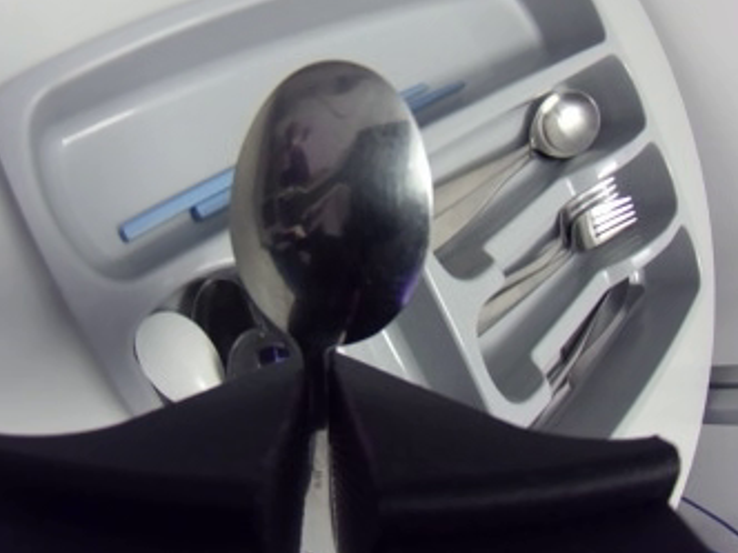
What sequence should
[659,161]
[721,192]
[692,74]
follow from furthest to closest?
[721,192] > [692,74] > [659,161]

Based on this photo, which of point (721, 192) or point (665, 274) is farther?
point (721, 192)

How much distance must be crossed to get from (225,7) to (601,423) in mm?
287

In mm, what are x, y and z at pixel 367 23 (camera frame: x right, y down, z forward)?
(1, -135, 247)

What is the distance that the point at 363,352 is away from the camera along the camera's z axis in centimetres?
21.8

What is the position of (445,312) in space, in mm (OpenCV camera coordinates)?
(31, 14, 201)

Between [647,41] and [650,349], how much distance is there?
0.373 metres

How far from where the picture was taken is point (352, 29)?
241 millimetres

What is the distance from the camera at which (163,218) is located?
0.181 metres

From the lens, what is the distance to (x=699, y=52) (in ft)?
1.595

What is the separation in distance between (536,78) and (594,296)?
139 mm

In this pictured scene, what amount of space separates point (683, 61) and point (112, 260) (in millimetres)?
659

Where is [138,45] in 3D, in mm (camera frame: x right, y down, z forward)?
(-79, -80, 149)

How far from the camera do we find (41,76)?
0.133 meters

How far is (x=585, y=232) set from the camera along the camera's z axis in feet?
1.056

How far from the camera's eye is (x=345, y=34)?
0.239 metres

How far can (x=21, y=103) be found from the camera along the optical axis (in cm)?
13.1

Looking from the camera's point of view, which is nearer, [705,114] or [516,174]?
[516,174]

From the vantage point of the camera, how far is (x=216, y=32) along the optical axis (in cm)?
17.2

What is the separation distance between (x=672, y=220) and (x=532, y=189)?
0.383ft

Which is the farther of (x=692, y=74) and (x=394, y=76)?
(x=692, y=74)

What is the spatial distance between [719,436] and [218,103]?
0.998 m

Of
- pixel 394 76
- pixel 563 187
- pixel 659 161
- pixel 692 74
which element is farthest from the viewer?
pixel 692 74
